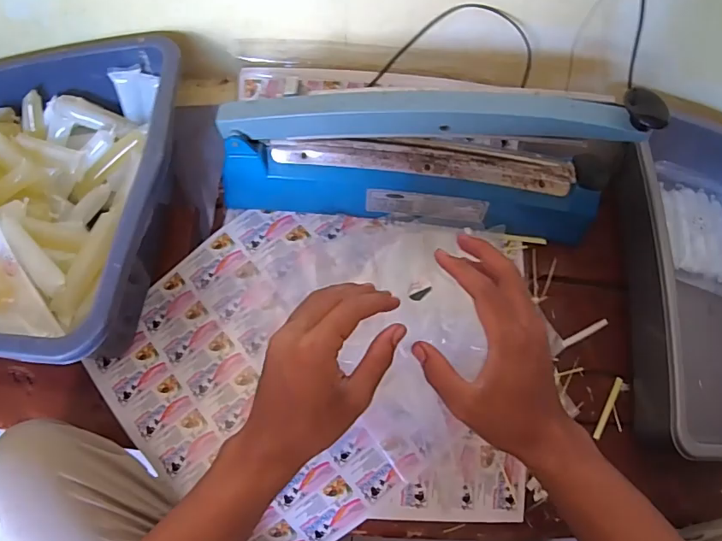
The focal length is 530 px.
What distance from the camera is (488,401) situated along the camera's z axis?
0.360 m

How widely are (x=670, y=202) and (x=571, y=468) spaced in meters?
0.413

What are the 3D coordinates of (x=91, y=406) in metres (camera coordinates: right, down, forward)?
(-0.274, 0.134, 0.470)

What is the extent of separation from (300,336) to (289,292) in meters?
0.171

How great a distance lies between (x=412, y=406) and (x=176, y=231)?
320mm

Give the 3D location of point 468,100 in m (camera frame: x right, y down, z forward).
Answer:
(0.096, -0.151, 0.441)

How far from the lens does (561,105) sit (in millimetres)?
434

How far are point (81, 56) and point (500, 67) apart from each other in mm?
464

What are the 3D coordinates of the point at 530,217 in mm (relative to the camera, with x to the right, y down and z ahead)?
(179, -59, 535)

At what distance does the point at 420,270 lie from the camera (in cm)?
51.5

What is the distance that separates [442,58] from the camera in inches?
22.01

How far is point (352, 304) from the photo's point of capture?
0.372 meters

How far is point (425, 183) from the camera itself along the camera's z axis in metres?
0.520

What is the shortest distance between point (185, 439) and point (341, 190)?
0.291 m

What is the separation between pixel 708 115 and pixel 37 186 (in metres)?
0.829

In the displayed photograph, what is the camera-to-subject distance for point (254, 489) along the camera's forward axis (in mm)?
339

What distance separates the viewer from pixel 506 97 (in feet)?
1.451

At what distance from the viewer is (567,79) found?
0.578 metres
